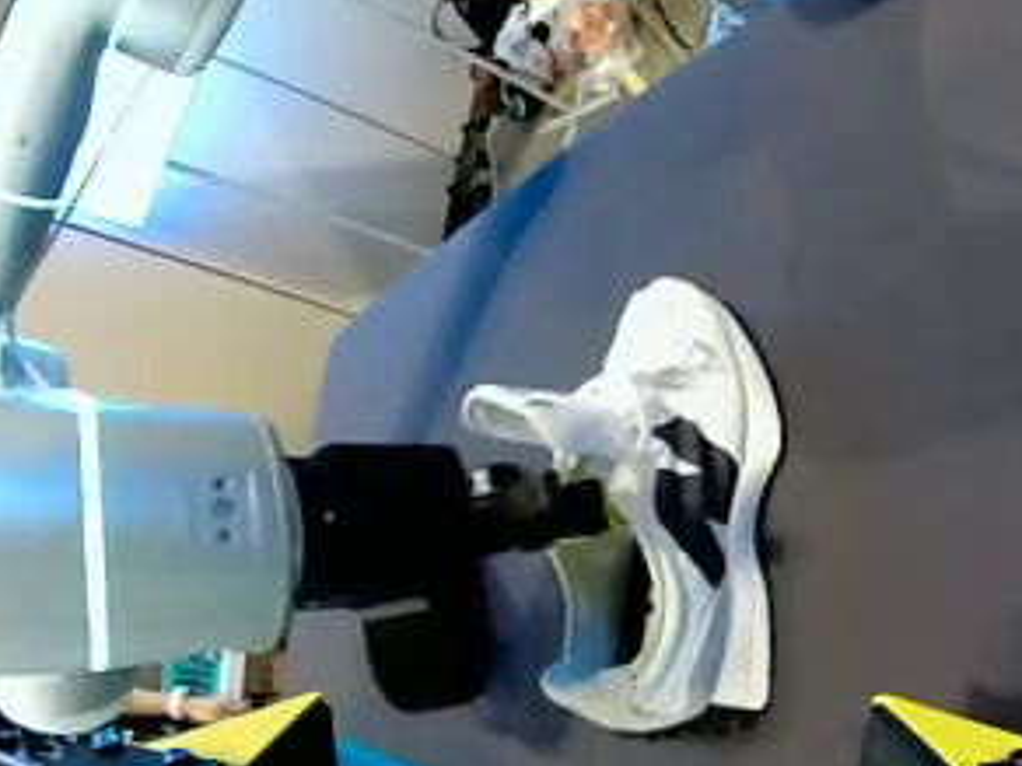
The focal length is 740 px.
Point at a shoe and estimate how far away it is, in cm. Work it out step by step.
Pixel: (673, 428)
Endpoints: (606, 365), (709, 711)
Size in pixels = √((709 - 606)² + (711 - 365)²) = 361 px
Real size ≈ 20.5 cm
Distance from the camera = focal length × real size / size in pixels = 740 × 20.5 / 361 = 42.0 cm
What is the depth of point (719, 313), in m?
0.457
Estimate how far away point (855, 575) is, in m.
0.381
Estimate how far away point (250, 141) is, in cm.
224.2
